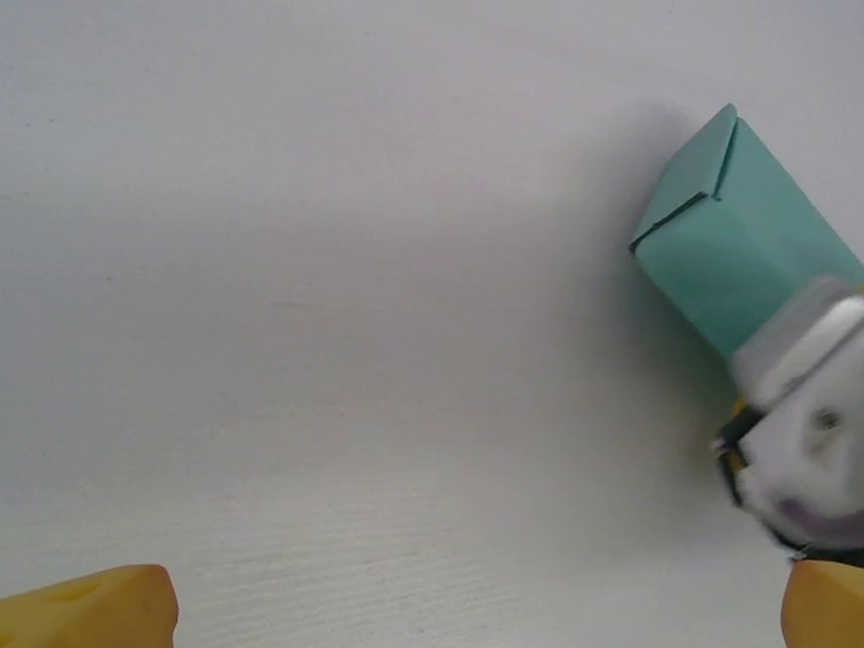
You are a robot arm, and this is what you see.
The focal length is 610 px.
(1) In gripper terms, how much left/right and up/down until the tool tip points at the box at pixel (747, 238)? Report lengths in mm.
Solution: 113mm right and 13mm up
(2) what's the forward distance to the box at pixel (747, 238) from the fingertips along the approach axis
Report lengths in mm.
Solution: around 175mm
